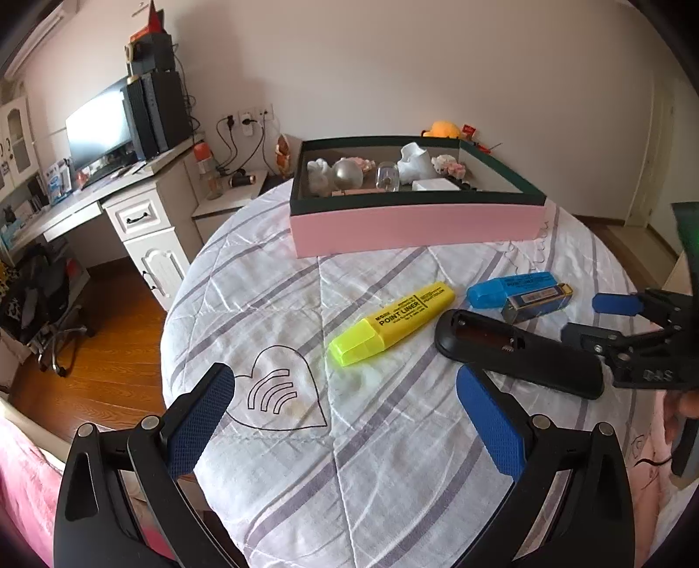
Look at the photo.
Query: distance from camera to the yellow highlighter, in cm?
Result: about 17.3cm
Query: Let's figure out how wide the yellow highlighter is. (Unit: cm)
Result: about 2.5cm
